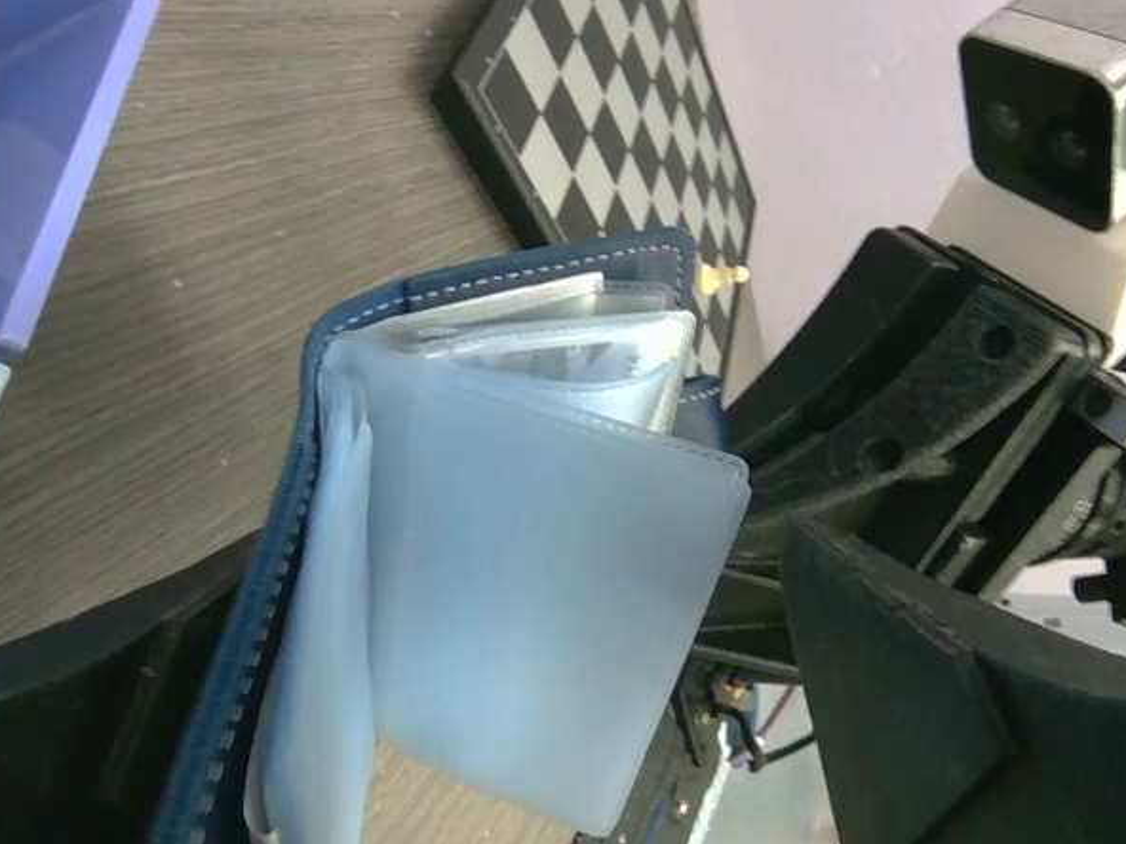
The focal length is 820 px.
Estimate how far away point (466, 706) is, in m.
0.120
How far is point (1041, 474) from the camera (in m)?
0.184
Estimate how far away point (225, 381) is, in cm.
24.5
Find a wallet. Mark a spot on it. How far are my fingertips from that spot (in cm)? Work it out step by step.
Where the fingertips would meet: pixel (553, 523), depth ≈ 14.9 cm
Wallet: pixel (512, 500), depth ≈ 11.3 cm
Forward = object depth - fingertip depth = 11.3 - 14.9 = -3.6 cm
Right of the fingertips ≈ -0.5 cm
Down from the fingertips ≈ -0.8 cm
Distance = sqrt(forward^2 + right^2 + down^2) = sqrt((-3.6)^2 + (-0.5)^2 + (-0.8)^2) = 3.7 cm
